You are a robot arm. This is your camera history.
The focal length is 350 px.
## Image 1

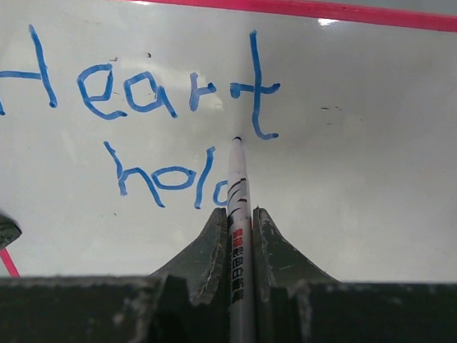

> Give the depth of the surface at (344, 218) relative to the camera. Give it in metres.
approx. 0.222 m
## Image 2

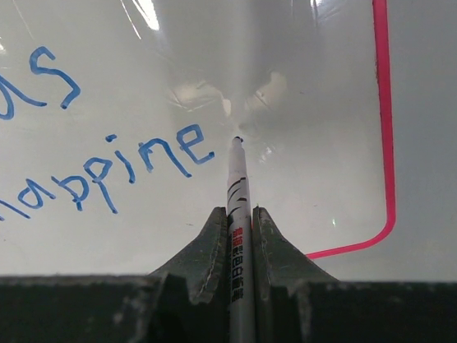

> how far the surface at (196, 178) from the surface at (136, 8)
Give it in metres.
approx. 0.099 m
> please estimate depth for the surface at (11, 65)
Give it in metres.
approx. 0.180 m
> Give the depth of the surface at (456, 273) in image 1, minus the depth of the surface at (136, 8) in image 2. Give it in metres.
0.091 m
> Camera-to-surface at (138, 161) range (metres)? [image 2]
approx. 0.212 m
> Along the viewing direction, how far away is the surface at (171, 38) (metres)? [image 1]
approx. 0.156 m
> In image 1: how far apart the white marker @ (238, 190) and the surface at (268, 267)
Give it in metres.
approx. 0.065 m
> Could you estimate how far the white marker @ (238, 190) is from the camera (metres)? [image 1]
approx. 0.145 m
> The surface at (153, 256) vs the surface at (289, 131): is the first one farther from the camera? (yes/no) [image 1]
yes
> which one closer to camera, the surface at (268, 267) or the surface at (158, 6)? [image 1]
the surface at (268, 267)
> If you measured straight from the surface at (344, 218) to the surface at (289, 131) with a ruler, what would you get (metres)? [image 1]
approx. 0.076 m
